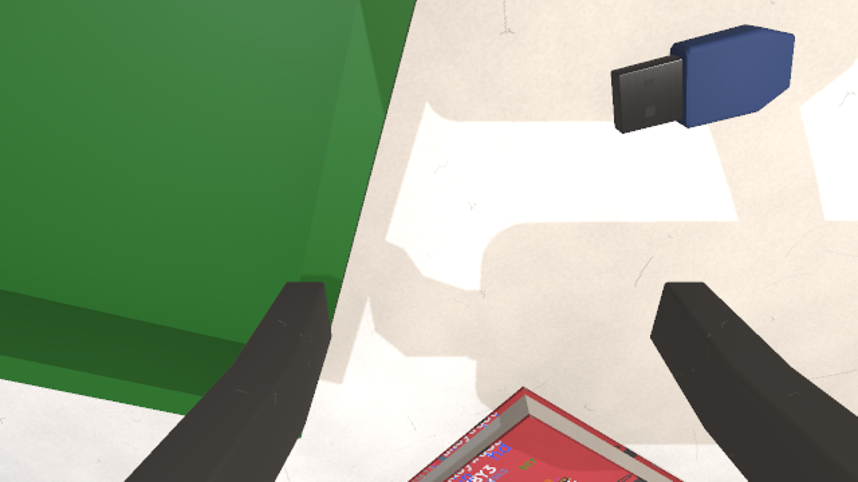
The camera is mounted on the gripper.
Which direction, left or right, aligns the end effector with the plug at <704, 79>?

right

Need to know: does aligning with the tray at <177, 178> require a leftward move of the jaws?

Yep.

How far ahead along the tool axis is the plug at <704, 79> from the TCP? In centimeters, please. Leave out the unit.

1.8

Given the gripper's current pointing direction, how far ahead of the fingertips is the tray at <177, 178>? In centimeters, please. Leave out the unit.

2.2

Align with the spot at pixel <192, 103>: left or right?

left

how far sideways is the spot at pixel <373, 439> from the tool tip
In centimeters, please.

3.0 left

